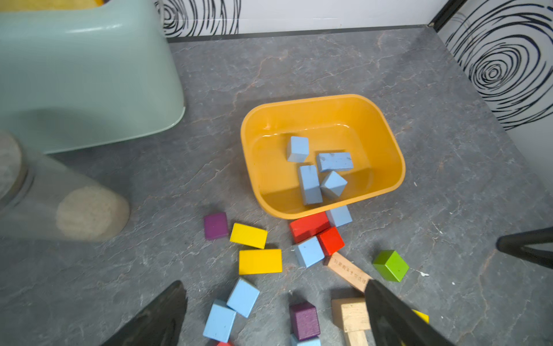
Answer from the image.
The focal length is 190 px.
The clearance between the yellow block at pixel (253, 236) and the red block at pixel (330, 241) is 7.4 centimeters.
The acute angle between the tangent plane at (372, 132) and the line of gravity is 8°.
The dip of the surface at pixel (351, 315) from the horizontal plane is 1°.
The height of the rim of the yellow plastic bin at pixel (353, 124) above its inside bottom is 6.2 centimeters.
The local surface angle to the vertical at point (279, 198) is 89°.
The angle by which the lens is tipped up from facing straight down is 24°.
